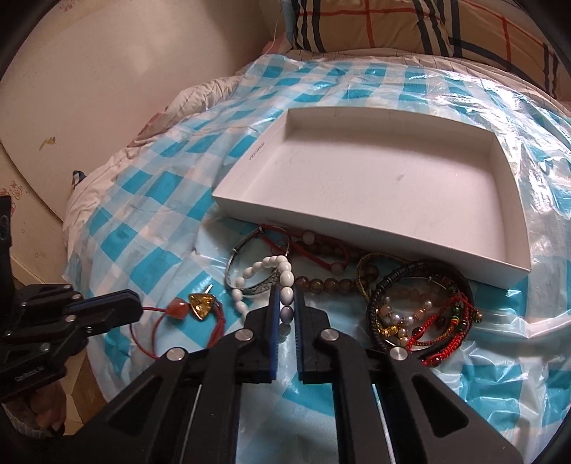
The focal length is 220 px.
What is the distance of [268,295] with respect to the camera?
0.532 feet

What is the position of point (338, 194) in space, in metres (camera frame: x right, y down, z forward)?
(0.051, -0.043, 0.207)

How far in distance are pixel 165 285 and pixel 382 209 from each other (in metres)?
0.216

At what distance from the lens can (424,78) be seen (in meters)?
0.358

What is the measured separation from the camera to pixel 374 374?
0.206 ft

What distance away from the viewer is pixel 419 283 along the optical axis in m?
0.138

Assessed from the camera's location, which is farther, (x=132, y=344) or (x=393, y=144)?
(x=393, y=144)

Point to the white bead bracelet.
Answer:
(276, 265)

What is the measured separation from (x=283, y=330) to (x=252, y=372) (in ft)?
0.194

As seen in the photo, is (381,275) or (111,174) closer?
(381,275)

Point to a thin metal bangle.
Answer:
(250, 257)

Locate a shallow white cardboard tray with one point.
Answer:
[357,221]

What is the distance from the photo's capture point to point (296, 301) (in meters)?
0.107

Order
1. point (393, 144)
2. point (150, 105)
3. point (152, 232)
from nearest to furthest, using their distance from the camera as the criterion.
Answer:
1. point (393, 144)
2. point (152, 232)
3. point (150, 105)

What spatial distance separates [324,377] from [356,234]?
10.7 cm

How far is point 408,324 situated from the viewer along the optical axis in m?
0.119

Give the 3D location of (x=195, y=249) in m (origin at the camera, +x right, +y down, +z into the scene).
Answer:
(-0.088, 0.010, 0.197)

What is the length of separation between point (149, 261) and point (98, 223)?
0.654 ft

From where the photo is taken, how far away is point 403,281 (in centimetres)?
14.4

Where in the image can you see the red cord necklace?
[170,331]

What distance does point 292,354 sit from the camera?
5.16 inches
